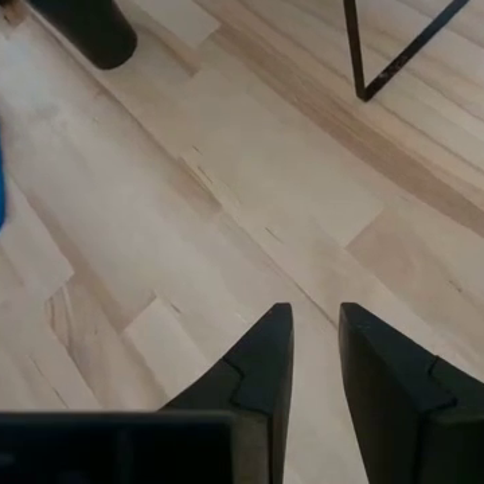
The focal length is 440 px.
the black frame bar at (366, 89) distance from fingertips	33.0cm.
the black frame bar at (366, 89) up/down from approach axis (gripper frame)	Up 4.9cm.
